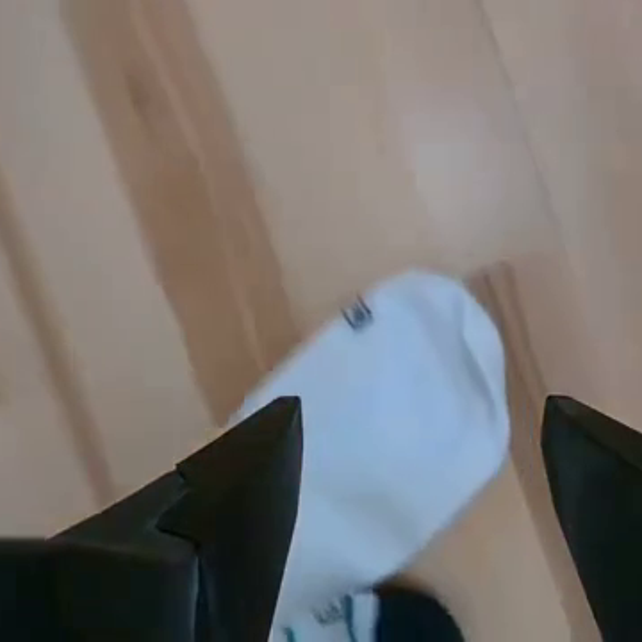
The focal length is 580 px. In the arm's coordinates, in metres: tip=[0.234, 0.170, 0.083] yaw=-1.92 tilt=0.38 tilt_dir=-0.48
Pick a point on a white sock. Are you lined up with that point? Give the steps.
White sock: pixel (386, 428)
Spot straight below the gripper: (379, 383)
Error right in the image ≈ 0.002 m
Error up in the image ≈ -0.014 m
Image right, in the arm's axes = (cos(yaw), sin(yaw)) = (cos(-1.92), sin(-1.92)) = (-0.342, -0.940)
Image up, in the arm's axes = (-sin(yaw), cos(yaw)) = (0.940, -0.342)
Move = error right · image right + error up · image up = 0.002 · (-0.342, -0.940) + (-0.014) · (0.940, -0.342) = (-0.014, 0.003) m
Target = tip + move = (0.234, 0.170) + (-0.014, 0.003) = (0.220, 0.173) m
Distance to move = √((-0.014)² + 0.003²) = 0.014 m
Lined up (within 0.02 m)? 0.014 < 0.02, so yes
